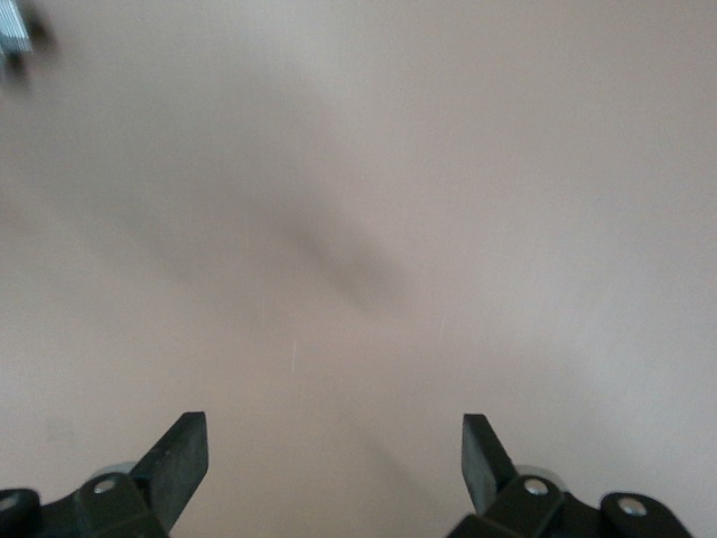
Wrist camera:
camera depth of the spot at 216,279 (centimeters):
27.2
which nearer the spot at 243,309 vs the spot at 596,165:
spot at 596,165
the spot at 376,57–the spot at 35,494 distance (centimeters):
23.7
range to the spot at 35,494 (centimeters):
10.1
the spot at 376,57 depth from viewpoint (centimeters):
24.0
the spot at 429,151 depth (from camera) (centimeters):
24.6
